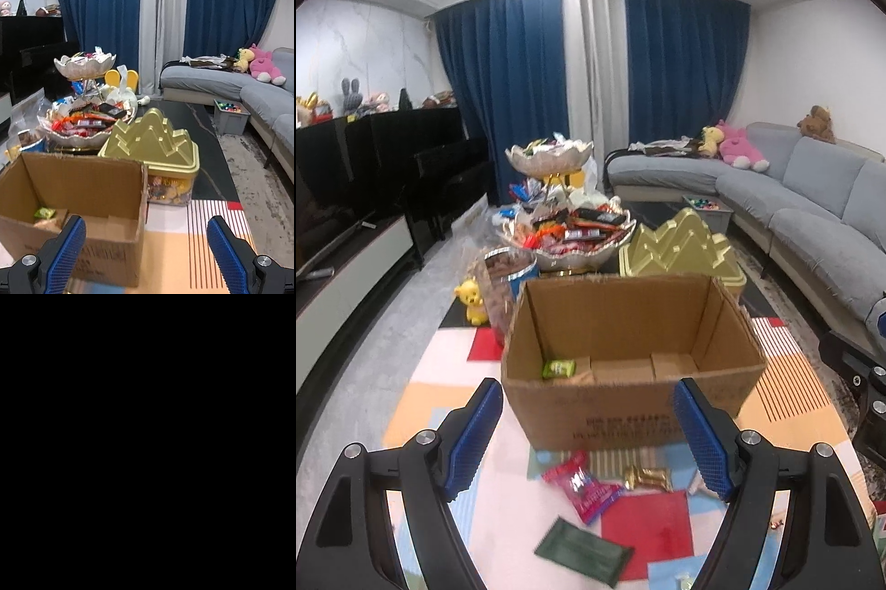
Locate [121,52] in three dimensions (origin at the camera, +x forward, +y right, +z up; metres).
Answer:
(2.443, -0.322, 1.205)

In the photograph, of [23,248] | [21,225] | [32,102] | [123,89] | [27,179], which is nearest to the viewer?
[21,225]

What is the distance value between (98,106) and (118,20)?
2.171 metres

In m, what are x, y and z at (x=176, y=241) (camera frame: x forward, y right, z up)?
(0.367, 0.057, -0.180)

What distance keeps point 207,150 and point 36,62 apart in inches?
67.30

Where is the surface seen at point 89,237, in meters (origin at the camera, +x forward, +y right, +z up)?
(0.200, -0.061, -0.095)

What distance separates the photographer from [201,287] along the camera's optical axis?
0.281 metres

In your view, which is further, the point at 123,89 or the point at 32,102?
the point at 123,89

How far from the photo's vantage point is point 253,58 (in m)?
2.117

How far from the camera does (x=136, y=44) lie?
2.388m

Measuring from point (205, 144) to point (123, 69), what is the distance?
432 millimetres

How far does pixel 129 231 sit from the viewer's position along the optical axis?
37.2 centimetres

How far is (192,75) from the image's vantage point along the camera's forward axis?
5.940 ft

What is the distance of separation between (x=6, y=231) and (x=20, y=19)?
2.186 metres

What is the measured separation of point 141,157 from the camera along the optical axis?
0.411 metres

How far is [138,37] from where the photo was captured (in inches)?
92.43

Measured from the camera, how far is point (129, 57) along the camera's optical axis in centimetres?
247.7

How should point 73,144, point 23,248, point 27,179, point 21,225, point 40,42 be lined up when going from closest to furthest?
point 21,225 < point 23,248 < point 27,179 < point 73,144 < point 40,42

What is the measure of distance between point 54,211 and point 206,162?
439 mm

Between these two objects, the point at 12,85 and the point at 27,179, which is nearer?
the point at 27,179

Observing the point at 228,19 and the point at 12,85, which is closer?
the point at 12,85

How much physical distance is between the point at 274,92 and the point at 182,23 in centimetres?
144.8

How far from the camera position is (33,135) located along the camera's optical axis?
0.453m
